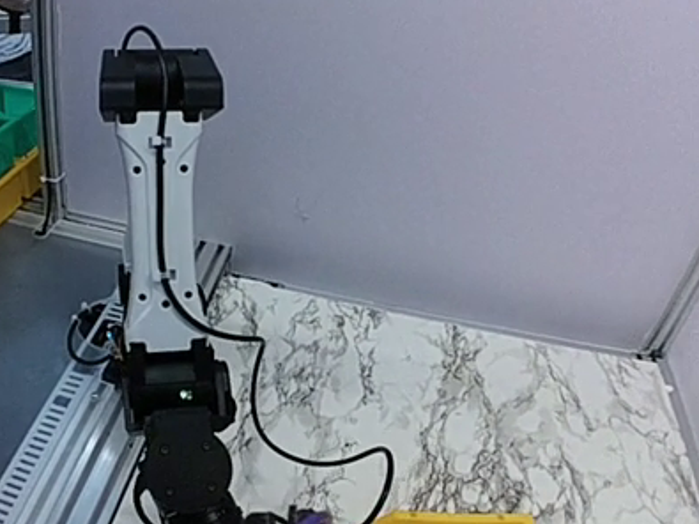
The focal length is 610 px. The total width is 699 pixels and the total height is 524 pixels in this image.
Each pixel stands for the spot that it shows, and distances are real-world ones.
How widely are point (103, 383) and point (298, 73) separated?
0.462m

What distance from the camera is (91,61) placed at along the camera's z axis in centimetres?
77.7

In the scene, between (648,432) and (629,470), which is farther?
(648,432)

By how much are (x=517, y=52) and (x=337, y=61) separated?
0.233 meters

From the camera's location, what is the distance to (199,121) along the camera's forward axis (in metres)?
0.417

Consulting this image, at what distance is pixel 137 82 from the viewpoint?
409 millimetres

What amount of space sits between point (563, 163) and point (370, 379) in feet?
1.286

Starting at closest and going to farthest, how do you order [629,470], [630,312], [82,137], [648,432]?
[629,470]
[648,432]
[82,137]
[630,312]

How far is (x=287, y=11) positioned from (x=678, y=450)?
79.6 cm

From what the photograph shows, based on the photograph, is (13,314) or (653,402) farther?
(653,402)

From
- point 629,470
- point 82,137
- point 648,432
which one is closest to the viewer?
point 629,470

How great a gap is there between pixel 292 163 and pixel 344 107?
0.113 m

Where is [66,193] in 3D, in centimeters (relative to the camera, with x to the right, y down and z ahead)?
(-45.3, -10.7, 90.3)

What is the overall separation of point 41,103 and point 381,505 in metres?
0.717

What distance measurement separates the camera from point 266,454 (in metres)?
0.648

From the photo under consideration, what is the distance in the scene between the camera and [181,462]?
1.174 ft

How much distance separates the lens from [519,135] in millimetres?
790

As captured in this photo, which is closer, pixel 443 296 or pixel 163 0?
pixel 163 0

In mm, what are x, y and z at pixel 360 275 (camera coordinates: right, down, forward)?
(16, 20, 942)

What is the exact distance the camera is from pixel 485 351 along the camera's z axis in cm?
85.6

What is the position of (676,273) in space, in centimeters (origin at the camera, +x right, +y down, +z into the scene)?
(52.8, 2.4, 89.1)

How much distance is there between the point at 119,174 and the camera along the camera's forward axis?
0.879 meters

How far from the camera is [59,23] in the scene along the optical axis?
0.747 m
